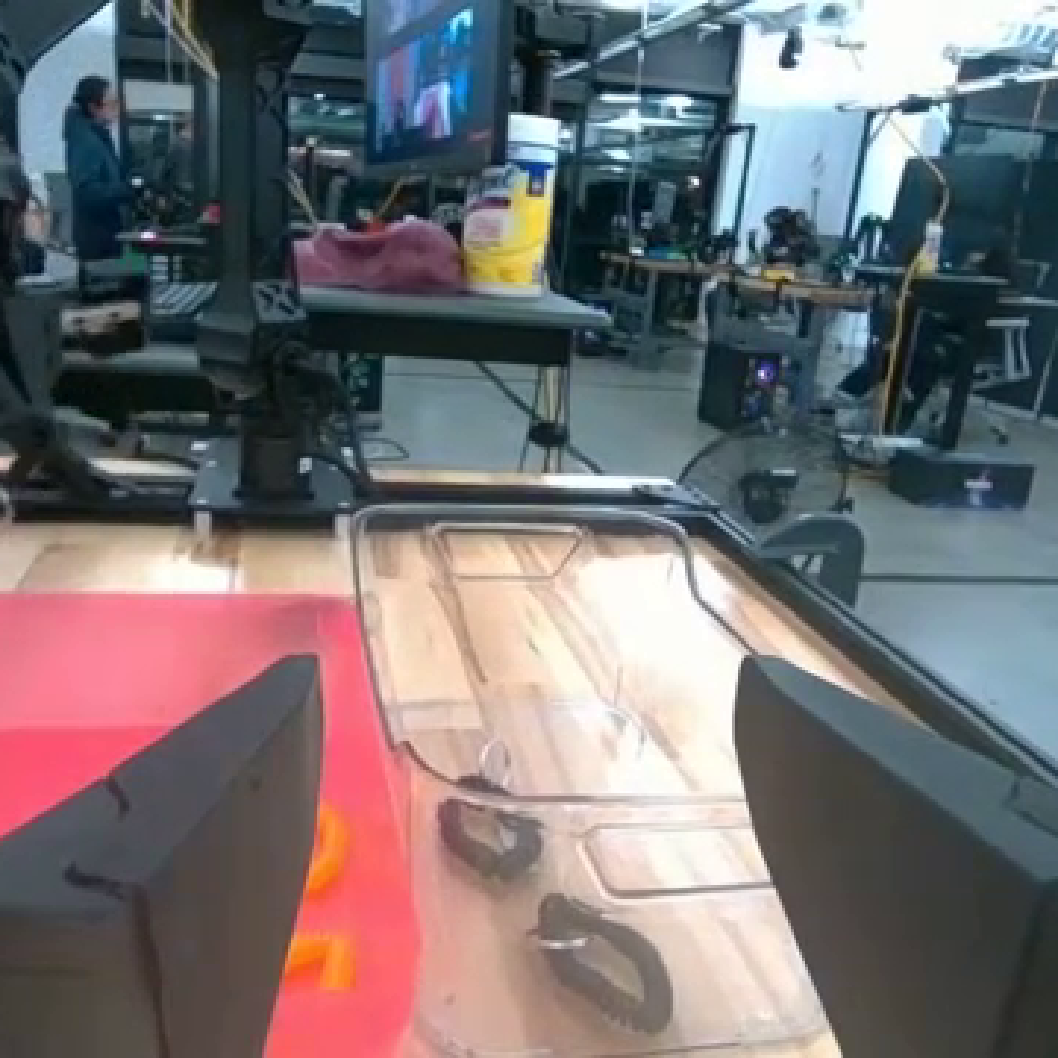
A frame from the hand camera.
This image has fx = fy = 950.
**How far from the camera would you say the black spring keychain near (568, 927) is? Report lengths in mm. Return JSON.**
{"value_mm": 359}

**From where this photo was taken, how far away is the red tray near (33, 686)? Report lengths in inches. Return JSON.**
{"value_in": 17}

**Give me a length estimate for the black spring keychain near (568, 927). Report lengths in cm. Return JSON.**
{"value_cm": 6}

